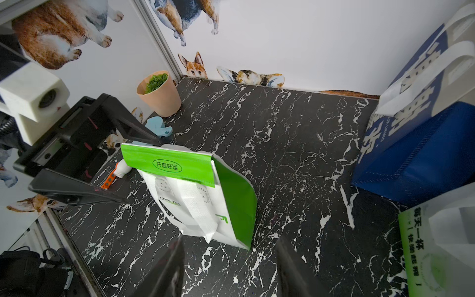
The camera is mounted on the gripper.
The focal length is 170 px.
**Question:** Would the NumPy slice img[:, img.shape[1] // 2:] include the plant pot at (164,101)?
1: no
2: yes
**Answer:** 1

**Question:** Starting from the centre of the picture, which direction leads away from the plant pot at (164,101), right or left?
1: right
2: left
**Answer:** 1

